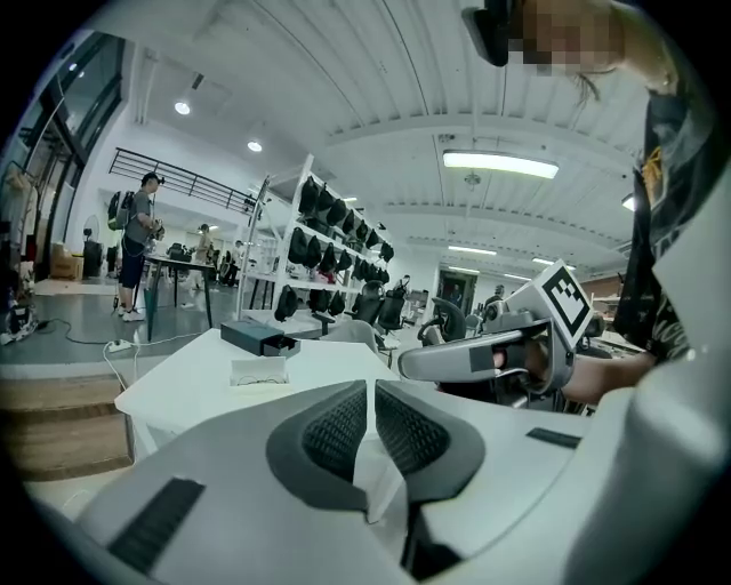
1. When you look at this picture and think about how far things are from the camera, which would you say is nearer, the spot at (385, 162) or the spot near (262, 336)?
the spot near (262, 336)
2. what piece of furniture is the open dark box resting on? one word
Table
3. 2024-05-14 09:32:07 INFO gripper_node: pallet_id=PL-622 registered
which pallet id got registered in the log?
It's PL-622
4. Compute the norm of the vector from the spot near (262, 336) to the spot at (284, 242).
0.76 metres
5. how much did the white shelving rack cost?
Can't tell the rack's price from a photo.
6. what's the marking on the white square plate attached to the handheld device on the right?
It has a black-and-white blocky fiducial-style pattern with a thick black border.
